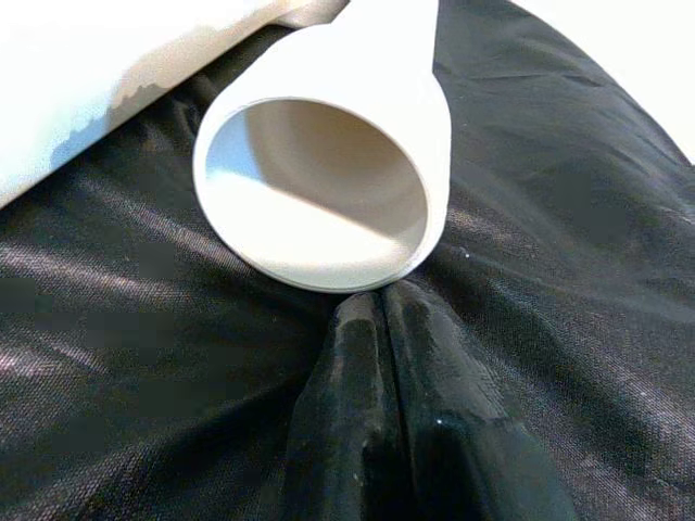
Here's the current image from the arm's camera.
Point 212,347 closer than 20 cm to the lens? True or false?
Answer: True.
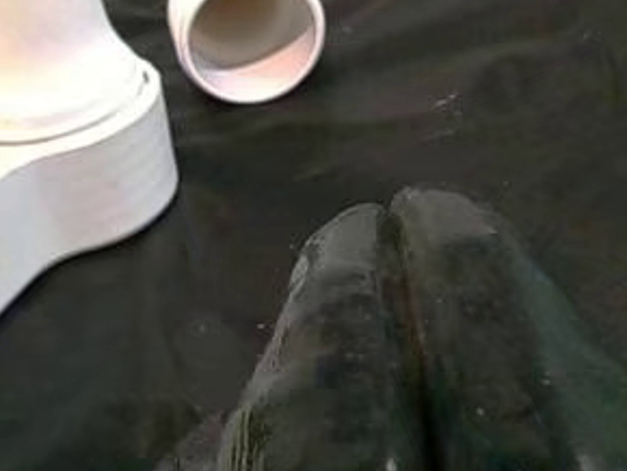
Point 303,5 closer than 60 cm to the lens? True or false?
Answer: True.
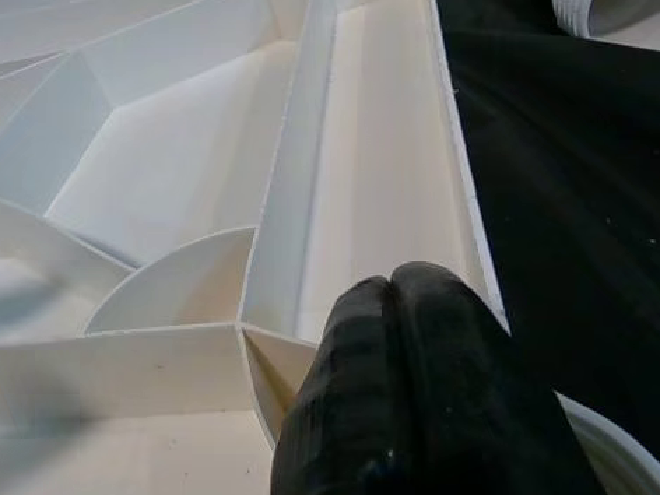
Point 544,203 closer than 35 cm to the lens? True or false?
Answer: True.
